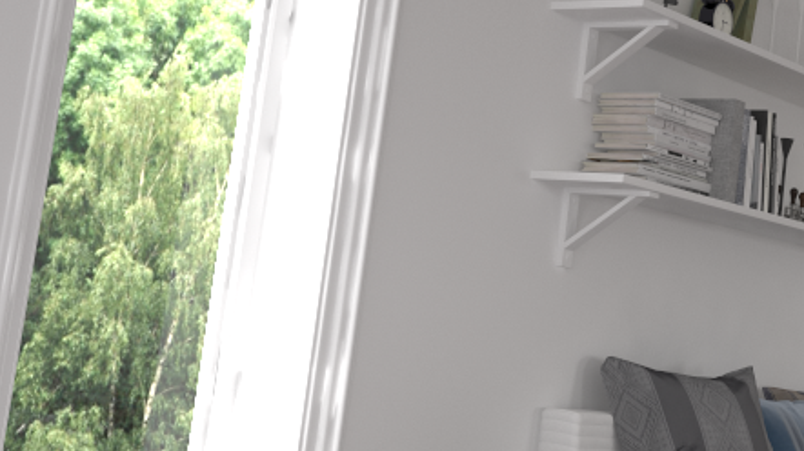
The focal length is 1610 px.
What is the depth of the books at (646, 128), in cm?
407.7
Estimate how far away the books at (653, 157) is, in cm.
406.5
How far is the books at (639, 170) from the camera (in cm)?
403.7
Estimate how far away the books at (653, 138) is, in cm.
407.8
